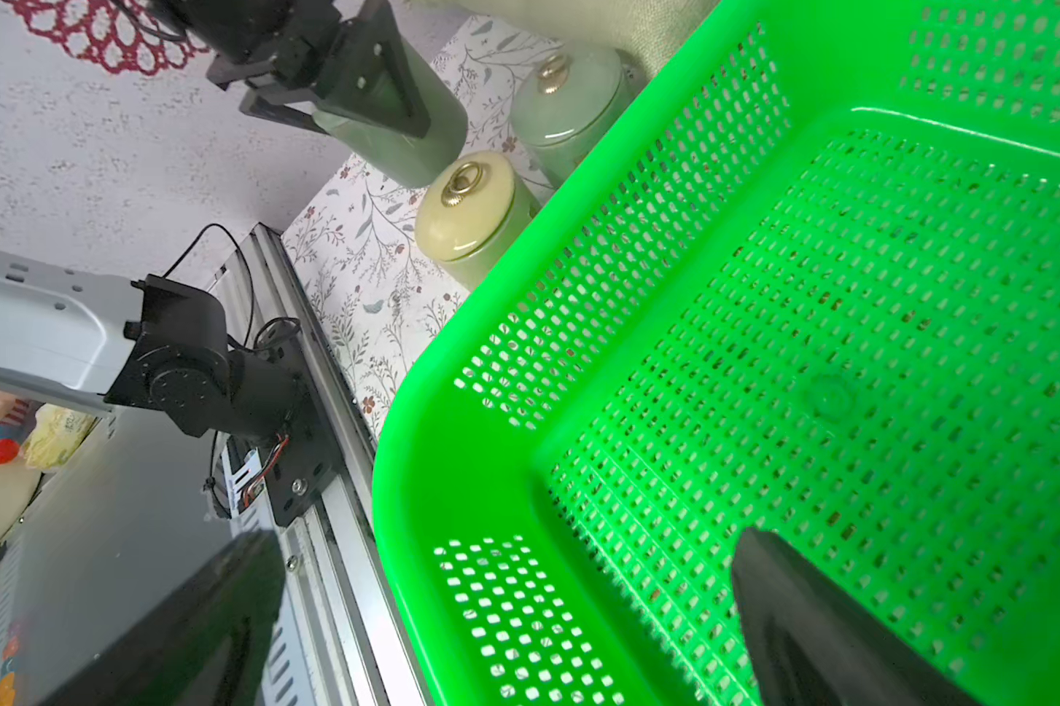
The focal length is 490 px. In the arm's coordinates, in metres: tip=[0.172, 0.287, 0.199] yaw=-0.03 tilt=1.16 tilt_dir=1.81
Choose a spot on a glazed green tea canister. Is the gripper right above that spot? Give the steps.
Glazed green tea canister: at (418, 144)
Spot straight below the gripper: (720, 619)
Offset right in the picture ≈ -0.105 m
Offset up in the picture ≈ 0.240 m
Picture right, in the arm's axes = (cos(yaw), sin(yaw)) = (cos(-0.03), sin(-0.03)) = (1.000, -0.030)
Picture up, in the arm's axes = (-sin(yaw), cos(yaw)) = (0.030, 1.000)
Move = offset right × picture right + offset up × picture up = -0.105 × (1.000, -0.030) + 0.240 × (0.030, 1.000) = (-0.098, 0.243) m
Goal = tip + move = (0.172, 0.287) + (-0.098, 0.243) = (0.074, 0.530) m
Length of the move = √((-0.098)² + 0.243²) = 0.262 m
Lined up (within 0.02 m)? 0.262 ≥ 0.02, so no
